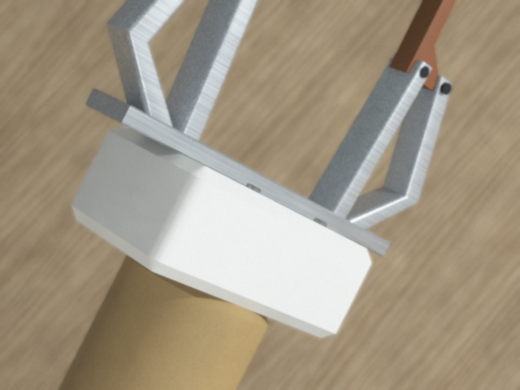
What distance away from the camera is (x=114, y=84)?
4.277 ft

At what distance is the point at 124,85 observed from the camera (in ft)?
1.07

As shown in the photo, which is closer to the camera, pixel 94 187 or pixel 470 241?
pixel 94 187

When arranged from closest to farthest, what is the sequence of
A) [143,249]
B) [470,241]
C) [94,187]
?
1. [143,249]
2. [94,187]
3. [470,241]

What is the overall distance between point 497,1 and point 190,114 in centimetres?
105.1

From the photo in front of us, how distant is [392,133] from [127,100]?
10.6cm

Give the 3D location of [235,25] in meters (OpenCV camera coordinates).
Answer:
(-0.008, -0.052, 0.331)

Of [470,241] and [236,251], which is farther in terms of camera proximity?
[470,241]

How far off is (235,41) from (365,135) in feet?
0.25

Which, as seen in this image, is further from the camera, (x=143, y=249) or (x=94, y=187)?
(x=94, y=187)

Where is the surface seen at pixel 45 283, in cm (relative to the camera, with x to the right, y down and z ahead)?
(-25.5, 10.5, 128.3)

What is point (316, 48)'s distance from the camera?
130.8cm

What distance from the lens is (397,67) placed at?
0.39 metres

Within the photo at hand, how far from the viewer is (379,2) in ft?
4.31

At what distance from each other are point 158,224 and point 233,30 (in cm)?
6.4

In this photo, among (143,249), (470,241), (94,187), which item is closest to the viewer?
(143,249)

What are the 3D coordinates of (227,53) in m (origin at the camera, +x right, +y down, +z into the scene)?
(-0.010, -0.044, 0.333)

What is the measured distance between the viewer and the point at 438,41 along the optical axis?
1309 millimetres

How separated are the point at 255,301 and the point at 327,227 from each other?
1.87 inches

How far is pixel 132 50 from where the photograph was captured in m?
0.31

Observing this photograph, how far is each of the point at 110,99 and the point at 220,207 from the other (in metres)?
0.05

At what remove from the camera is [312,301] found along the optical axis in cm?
36.2

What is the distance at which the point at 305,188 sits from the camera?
129.3 cm
